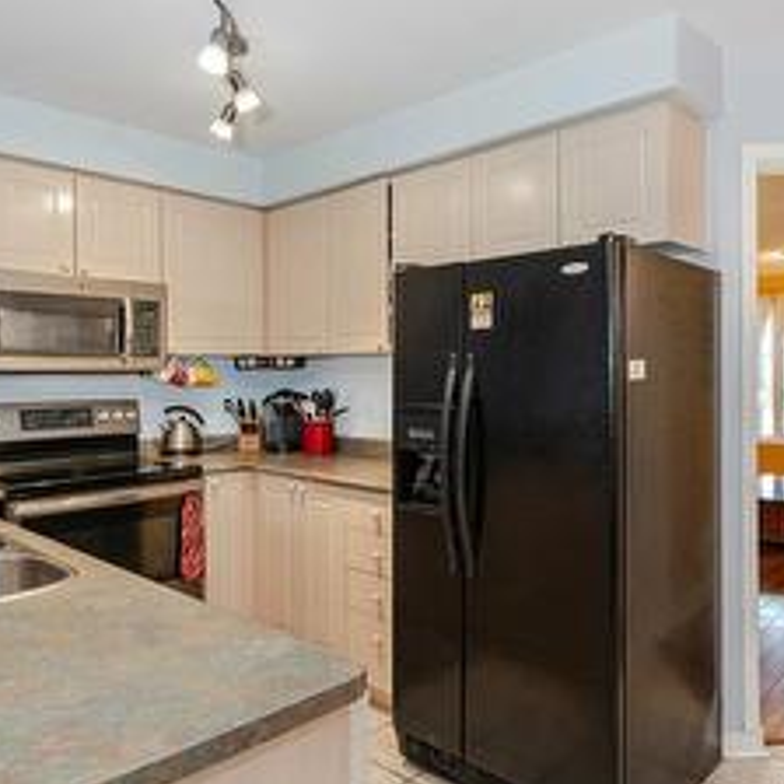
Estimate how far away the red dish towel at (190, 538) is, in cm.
311.7
